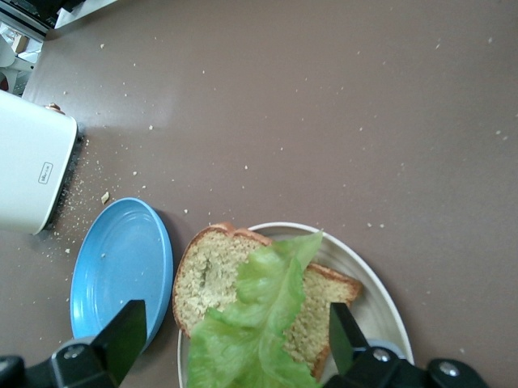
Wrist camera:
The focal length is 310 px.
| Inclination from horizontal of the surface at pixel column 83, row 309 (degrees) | 43 |
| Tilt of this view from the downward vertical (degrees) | 39 |
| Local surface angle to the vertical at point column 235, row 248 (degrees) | 79 |
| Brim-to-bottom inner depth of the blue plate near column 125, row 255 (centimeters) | 2 |
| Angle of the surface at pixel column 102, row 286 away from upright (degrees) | 85 |
